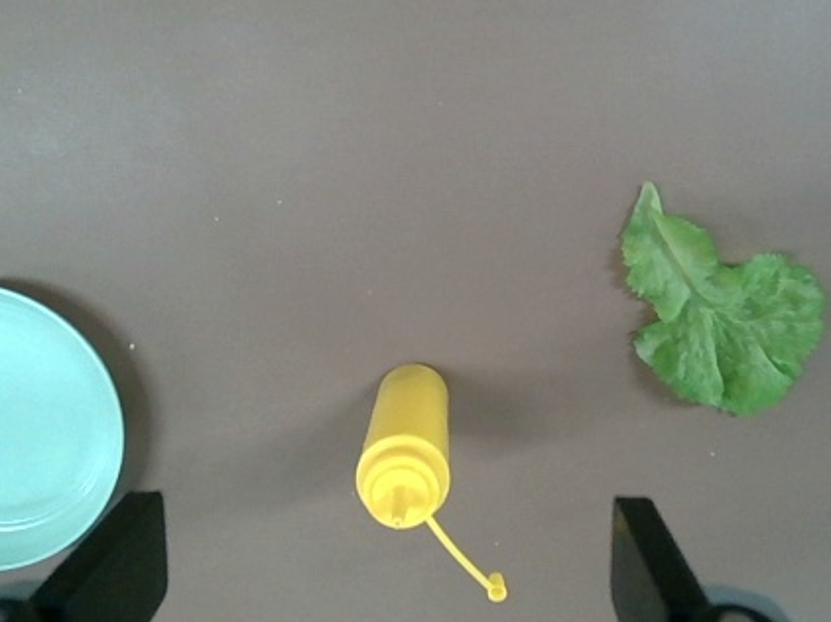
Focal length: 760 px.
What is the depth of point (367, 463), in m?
0.383
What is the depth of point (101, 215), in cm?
50.3
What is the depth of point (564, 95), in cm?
49.5
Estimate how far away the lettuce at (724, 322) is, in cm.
53.5
